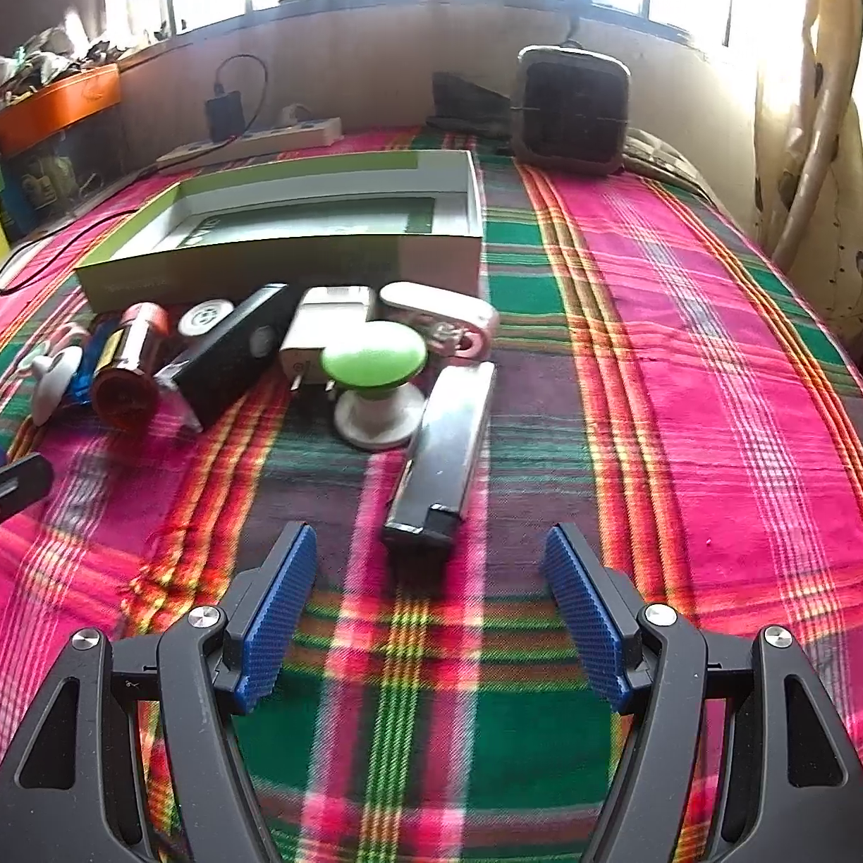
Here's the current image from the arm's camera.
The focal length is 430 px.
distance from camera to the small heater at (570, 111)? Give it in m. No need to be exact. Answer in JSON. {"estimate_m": 0.32}
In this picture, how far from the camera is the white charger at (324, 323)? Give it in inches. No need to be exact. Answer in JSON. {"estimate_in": 6}
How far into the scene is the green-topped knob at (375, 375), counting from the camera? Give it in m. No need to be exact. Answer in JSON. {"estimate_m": 0.13}
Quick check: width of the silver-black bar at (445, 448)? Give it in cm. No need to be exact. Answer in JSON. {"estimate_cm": 2}
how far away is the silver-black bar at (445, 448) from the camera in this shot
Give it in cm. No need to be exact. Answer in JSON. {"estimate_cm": 14}
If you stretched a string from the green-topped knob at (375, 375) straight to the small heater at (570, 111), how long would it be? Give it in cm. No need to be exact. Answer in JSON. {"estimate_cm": 37}
